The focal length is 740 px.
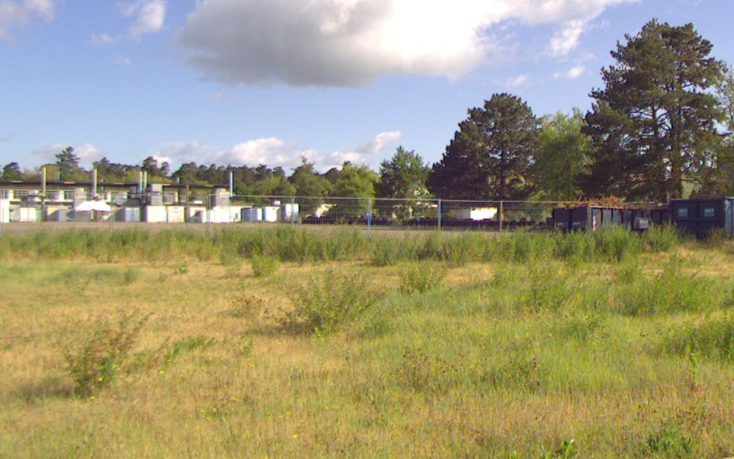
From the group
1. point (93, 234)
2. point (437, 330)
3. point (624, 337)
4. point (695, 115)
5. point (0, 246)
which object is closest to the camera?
point (624, 337)

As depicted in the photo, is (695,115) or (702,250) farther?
(695,115)

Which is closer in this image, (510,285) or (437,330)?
(437,330)

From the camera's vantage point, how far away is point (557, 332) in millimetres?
7906

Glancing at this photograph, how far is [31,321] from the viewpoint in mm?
9583

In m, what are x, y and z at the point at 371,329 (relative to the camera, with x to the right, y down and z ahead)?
(0.08, 1.14, 8.84)

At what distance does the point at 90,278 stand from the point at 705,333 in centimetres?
1171

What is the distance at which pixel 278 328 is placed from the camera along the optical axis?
28.3 feet

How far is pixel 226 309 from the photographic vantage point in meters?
10.6

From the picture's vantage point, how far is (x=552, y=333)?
787 centimetres

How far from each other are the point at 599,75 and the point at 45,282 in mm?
59584

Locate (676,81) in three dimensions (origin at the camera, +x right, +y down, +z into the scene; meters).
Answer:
(29.26, -13.39, 66.62)

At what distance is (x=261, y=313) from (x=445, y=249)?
8.38 meters

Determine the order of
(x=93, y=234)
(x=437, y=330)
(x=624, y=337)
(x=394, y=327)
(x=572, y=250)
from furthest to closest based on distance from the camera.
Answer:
1. (x=93, y=234)
2. (x=572, y=250)
3. (x=394, y=327)
4. (x=437, y=330)
5. (x=624, y=337)

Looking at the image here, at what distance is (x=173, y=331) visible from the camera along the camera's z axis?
8838 mm

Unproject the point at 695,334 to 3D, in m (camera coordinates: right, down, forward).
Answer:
(3.14, 0.97, 6.79)

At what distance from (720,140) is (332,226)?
49007mm

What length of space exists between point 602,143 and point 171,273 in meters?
54.6

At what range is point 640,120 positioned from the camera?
222 ft

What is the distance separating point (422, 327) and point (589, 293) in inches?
129

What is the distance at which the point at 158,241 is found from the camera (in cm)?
2178

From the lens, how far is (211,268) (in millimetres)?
16365

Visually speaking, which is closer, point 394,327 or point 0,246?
point 394,327
